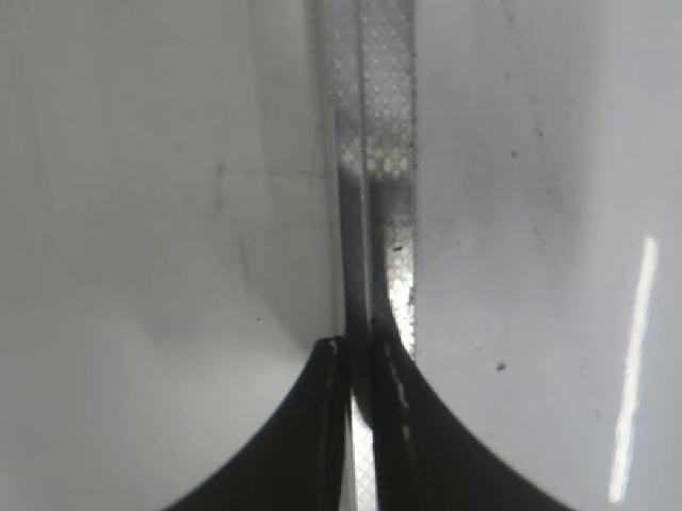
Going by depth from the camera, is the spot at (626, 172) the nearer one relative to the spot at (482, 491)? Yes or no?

no

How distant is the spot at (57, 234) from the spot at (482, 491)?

10.2 cm

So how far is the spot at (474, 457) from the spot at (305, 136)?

6.8 cm

